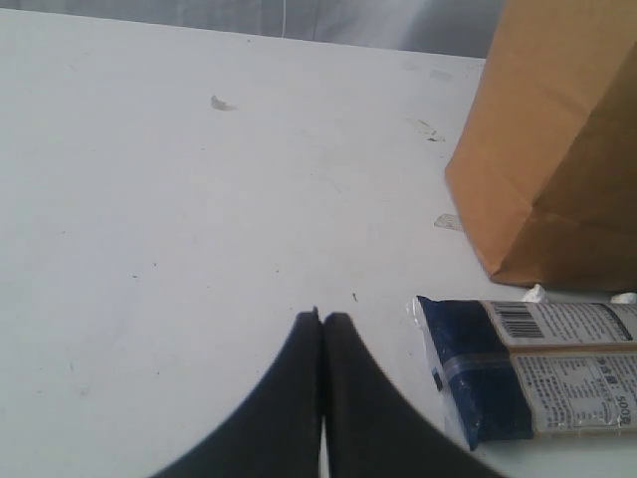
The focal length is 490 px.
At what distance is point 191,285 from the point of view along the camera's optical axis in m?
0.32

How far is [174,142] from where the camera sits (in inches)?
17.70

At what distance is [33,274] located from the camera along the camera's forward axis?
1.013 feet

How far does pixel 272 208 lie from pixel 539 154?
198mm

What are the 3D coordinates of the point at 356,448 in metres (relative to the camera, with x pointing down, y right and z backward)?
(0.030, 0.005, -0.065)

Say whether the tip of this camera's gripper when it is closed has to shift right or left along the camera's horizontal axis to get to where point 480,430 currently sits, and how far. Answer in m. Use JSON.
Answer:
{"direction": "right", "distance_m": 0.082}

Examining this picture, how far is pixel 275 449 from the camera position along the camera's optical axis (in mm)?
65

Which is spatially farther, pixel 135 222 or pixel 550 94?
pixel 135 222

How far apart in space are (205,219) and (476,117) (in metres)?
0.23

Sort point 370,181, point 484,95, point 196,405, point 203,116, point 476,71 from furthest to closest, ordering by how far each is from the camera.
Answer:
1. point 476,71
2. point 203,116
3. point 370,181
4. point 484,95
5. point 196,405

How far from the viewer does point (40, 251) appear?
324mm

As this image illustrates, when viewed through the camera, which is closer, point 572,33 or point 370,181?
point 572,33

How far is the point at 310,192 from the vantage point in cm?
41.9

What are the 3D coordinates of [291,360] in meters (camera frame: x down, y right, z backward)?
(0.027, -0.005, -0.091)

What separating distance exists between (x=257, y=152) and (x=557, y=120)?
256 mm

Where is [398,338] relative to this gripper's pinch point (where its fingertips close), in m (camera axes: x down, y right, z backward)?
(0.045, 0.050, -0.191)

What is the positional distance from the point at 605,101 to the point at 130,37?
555mm

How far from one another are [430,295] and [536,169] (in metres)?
0.11

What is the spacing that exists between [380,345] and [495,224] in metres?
0.13

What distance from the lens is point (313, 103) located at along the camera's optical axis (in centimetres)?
55.2

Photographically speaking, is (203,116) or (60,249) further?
(203,116)

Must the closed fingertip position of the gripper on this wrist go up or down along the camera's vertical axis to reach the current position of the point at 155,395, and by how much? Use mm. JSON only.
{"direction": "down", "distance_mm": 62}

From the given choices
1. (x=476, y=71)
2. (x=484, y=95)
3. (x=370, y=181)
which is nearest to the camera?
(x=484, y=95)

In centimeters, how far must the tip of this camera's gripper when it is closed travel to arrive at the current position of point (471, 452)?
18.6

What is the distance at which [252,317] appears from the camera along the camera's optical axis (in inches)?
12.10

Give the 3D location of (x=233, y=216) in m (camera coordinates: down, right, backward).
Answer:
(0.000, -0.065, -0.380)

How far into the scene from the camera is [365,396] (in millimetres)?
79
